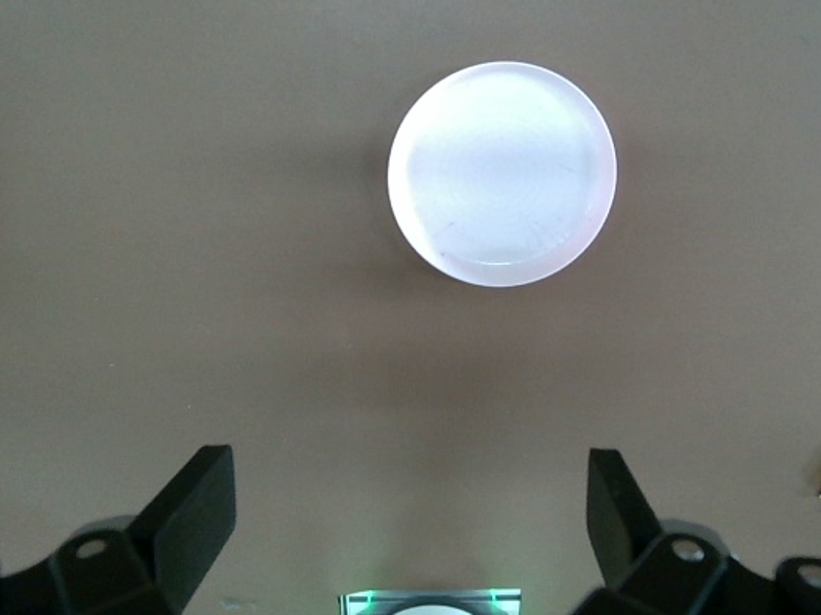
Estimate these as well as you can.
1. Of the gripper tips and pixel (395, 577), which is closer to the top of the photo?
the gripper tips
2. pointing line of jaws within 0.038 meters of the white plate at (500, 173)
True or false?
false
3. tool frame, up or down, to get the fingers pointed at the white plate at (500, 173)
up
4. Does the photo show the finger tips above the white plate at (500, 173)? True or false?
false
